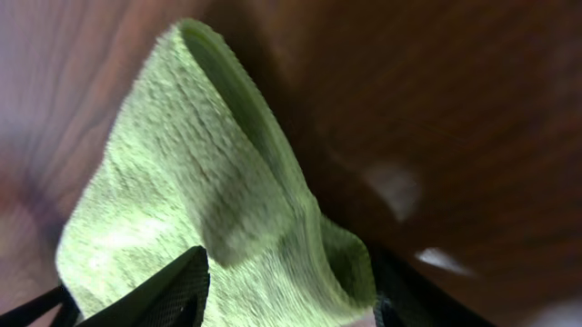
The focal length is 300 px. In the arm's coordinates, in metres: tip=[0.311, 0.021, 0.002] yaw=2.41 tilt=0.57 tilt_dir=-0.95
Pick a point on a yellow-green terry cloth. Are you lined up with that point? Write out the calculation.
Yellow-green terry cloth: at (196, 184)
Spot straight below the gripper: (287, 270)
Gap right in the picture: about -0.031 m
Gap up in the picture: about 0.025 m
Picture right, in the arm's axes = (cos(yaw), sin(yaw)) = (cos(2.41), sin(2.41)) = (-0.744, 0.668)
Picture up, in the arm's axes = (-sin(yaw), cos(yaw)) = (-0.668, -0.744)
Move = gap right * picture right + gap up * picture up = -0.031 * (-0.744, 0.668) + 0.025 * (-0.668, -0.744) = (0.006, -0.039) m
Goal = tip + move = (0.311, 0.021) + (0.006, -0.039) = (0.317, -0.018) m
Length of the move = sqrt(0.006^2 + (-0.039)^2) = 0.039 m
Lined up (within 0.02 m)? 0.039 >= 0.02, so no
